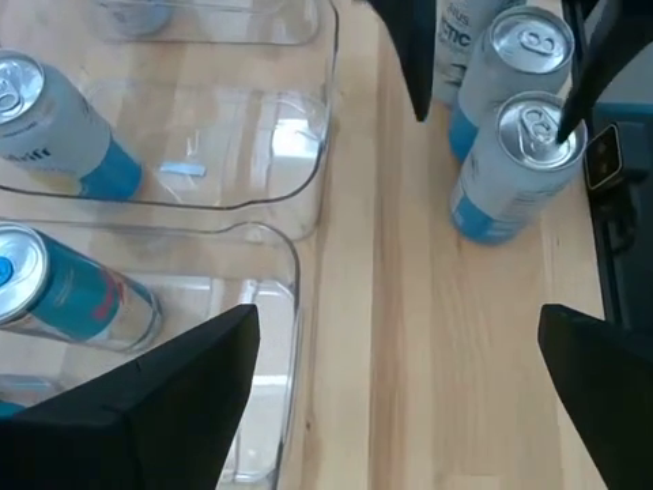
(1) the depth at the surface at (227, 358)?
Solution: roughly 8.7 centimeters
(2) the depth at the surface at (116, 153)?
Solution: roughly 34.9 centimeters
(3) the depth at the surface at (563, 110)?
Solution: roughly 21.0 centimeters
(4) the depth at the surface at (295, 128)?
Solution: roughly 40.3 centimeters
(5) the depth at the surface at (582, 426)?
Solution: roughly 8.7 centimeters
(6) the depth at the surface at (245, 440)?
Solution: roughly 32.3 centimeters
